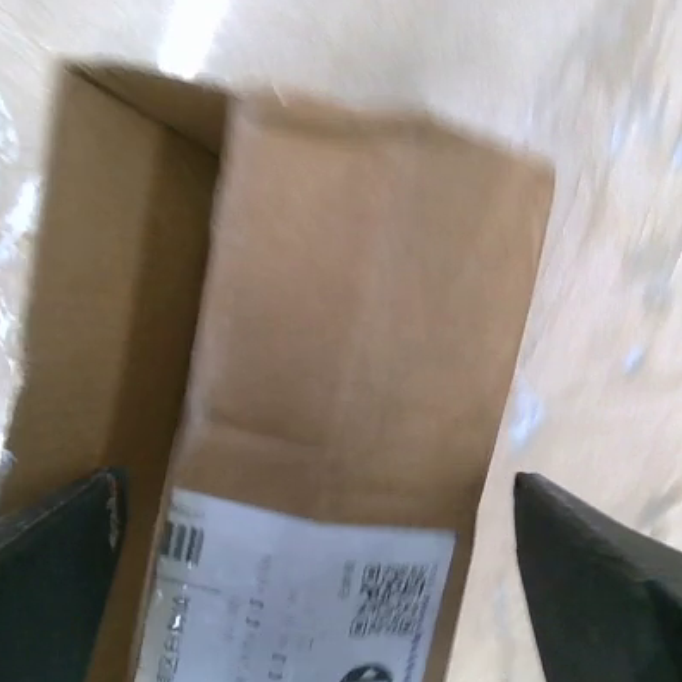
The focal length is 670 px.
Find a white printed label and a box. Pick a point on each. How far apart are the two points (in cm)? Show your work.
White printed label: pixel (291, 626), depth ~ 13.9 cm
Box: pixel (326, 369), depth ~ 13.2 cm
Difference across the image ~ 5.4 cm
Depth difference = 13.9 - 13.2 = 0.7 cm
Total distance = sqrt(difference across the image**2 + depth difference**2) = sqrt(5.4**2 + 0.7**2) = 5.4 cm
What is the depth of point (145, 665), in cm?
13.9
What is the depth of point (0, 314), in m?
0.187
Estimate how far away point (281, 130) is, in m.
0.128
